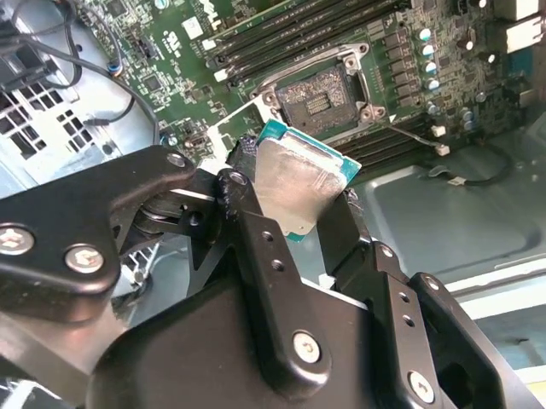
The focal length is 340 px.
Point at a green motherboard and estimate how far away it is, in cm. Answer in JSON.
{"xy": [345, 70], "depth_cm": 27.1}
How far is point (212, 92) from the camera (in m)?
0.287
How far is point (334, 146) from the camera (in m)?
0.311
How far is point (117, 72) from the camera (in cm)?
26.1
